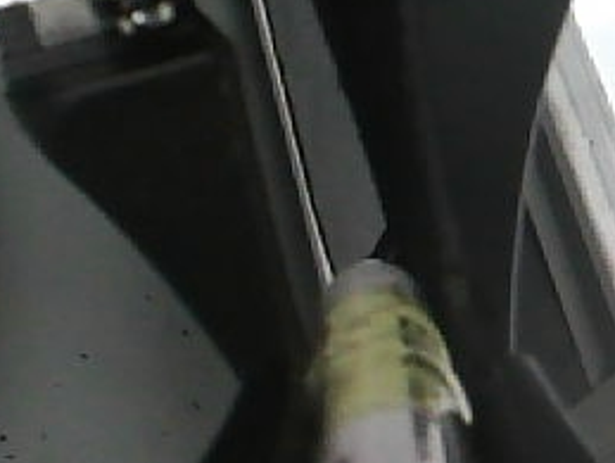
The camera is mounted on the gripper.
How far off is the spot at column 13, row 307 from whoever took this picture (m)? Reply in plain English.

1.221 meters, roughly.

For this image, determine the depth of the spot at column 8, row 24. Use m. Reply in plain English.

I'd estimate 0.114 meters.

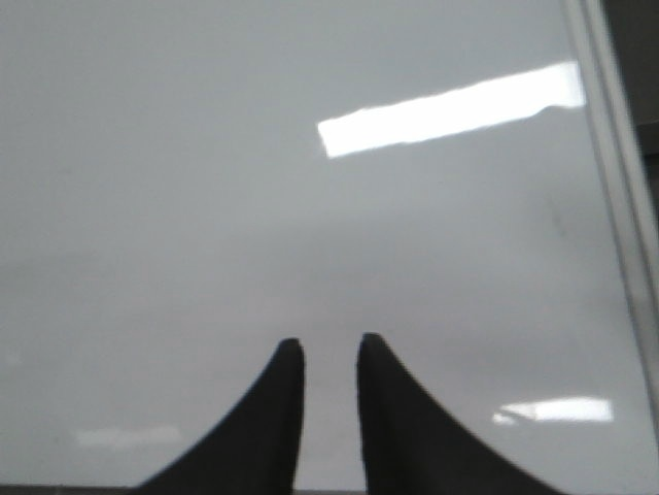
How far off is the spot at column 614, row 218 from whoever took this picture (m)? Reply in plain English.

0.267 meters, roughly.

For this image, determine the depth of the spot at column 265, row 292. Use m. Reply in plain English.

I'd estimate 0.300 meters.

